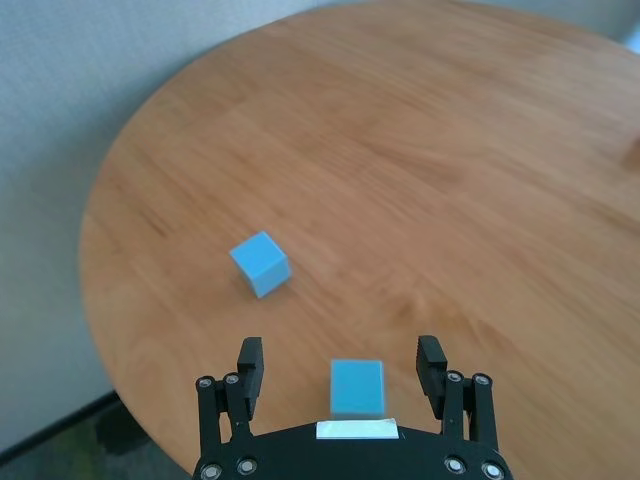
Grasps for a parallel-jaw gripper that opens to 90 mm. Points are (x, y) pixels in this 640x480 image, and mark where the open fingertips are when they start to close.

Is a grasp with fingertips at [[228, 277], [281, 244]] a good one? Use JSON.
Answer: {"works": true}

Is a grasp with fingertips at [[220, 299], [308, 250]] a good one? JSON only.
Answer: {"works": true}

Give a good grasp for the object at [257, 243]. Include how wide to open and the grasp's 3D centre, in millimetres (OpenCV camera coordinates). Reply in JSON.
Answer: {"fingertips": [[234, 290], [291, 251]], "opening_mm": 53, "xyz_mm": [-40, 20, 300]}

